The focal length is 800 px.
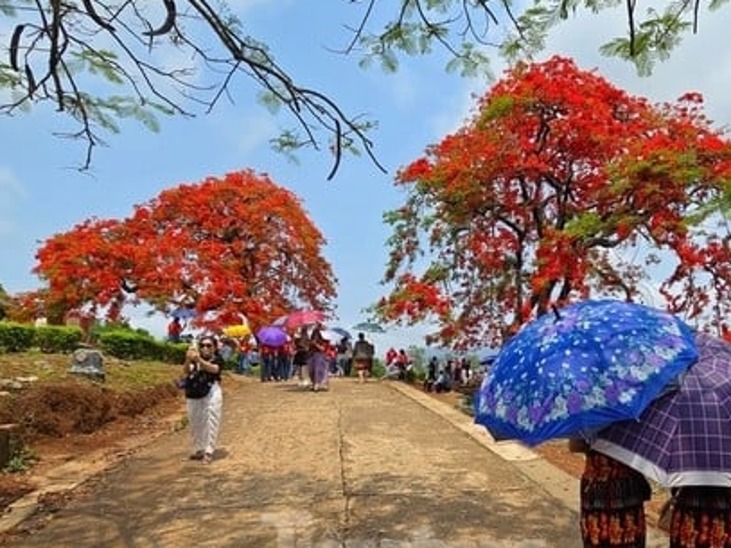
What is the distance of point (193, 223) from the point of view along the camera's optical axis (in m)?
25.1

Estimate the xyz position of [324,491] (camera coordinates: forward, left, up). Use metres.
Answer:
(6.85, 0.35, -1.86)

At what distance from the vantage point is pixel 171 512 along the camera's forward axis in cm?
638

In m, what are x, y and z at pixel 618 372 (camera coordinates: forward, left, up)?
(3.10, -1.00, -0.39)

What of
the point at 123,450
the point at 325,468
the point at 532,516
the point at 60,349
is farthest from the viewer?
the point at 60,349

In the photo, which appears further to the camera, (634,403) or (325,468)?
(325,468)

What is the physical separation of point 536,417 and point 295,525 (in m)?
3.15

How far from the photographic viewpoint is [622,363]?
10.2 feet

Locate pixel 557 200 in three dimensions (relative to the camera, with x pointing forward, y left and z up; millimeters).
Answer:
(12816, -3128, 1199)

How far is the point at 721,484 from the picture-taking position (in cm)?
299

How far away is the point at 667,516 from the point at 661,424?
2.26 metres

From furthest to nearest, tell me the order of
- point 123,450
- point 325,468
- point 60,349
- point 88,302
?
1. point 88,302
2. point 60,349
3. point 123,450
4. point 325,468

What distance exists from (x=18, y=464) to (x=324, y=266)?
63.0ft

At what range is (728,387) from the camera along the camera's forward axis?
3.11m

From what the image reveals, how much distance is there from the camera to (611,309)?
136 inches

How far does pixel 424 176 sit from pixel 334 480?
731 centimetres

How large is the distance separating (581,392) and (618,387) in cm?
15

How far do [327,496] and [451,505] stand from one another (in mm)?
1055

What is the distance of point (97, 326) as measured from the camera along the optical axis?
79.7ft

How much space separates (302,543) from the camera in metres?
5.37

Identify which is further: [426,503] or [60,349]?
[60,349]

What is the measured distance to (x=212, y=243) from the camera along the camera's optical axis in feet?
78.8
